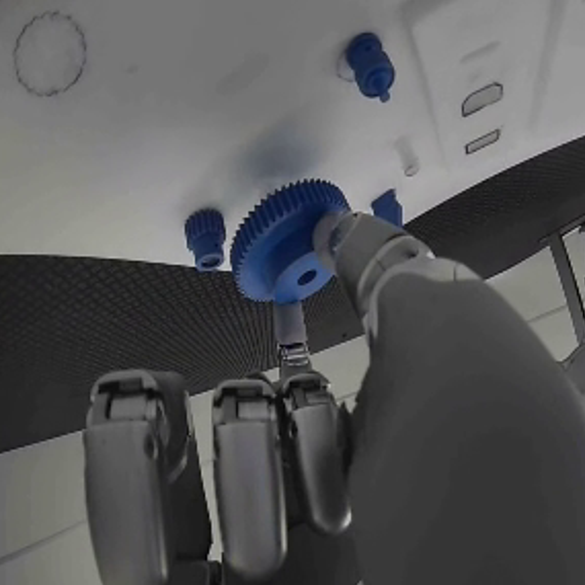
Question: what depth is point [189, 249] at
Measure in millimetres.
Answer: 154

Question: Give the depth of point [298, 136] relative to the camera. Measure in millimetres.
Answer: 129

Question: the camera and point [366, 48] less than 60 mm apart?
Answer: No

